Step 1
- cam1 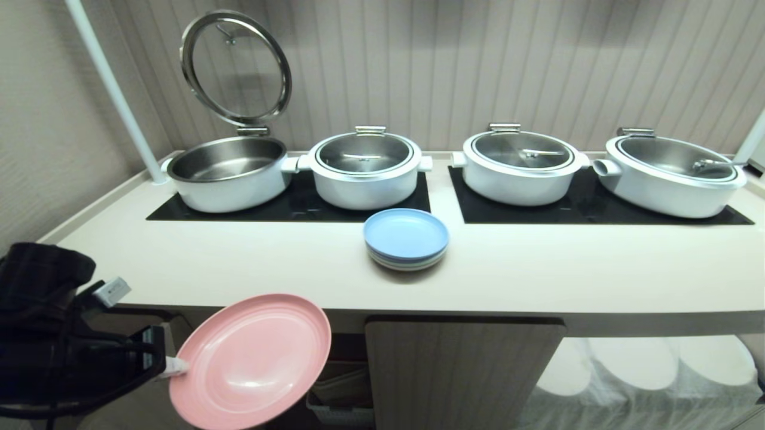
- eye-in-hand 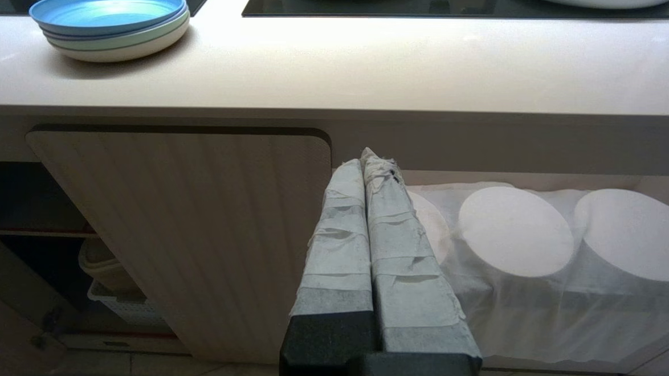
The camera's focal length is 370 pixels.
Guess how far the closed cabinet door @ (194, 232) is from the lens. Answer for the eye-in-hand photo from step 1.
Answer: The camera is 59 cm from the closed cabinet door @ (194, 232).
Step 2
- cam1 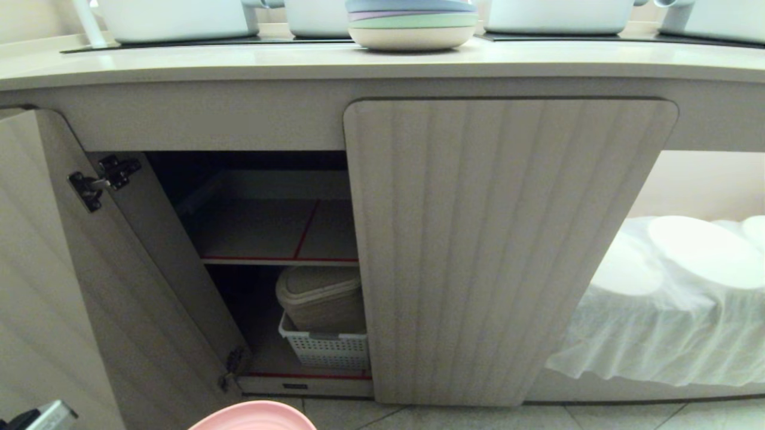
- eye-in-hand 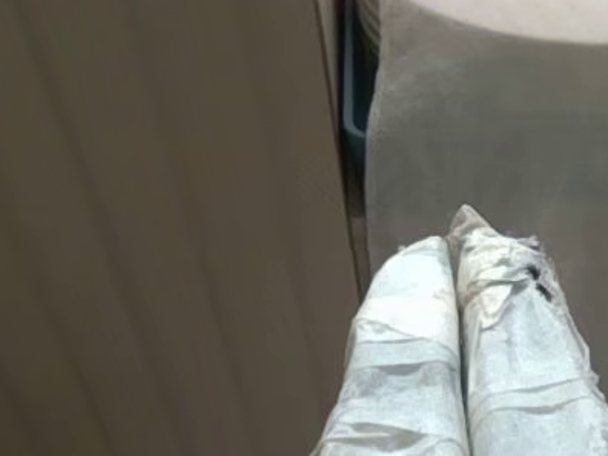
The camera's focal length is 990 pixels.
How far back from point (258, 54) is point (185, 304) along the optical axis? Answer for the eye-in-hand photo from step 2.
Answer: By about 10 cm.
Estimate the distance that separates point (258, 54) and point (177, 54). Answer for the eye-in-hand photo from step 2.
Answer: Somewhere around 3 cm.
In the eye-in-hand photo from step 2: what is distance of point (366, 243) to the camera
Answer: 48 cm or so.
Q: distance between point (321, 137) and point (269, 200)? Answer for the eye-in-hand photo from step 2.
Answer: Estimated: 4 cm.
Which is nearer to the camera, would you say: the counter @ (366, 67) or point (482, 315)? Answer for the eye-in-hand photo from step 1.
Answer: The counter @ (366, 67) sits closer.
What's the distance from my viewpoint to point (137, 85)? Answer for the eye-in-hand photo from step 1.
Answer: Point (137, 85) sits about 45 cm away.
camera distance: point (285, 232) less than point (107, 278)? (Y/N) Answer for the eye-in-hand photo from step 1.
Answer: Y
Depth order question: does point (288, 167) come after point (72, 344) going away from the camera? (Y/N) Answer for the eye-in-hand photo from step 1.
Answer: N
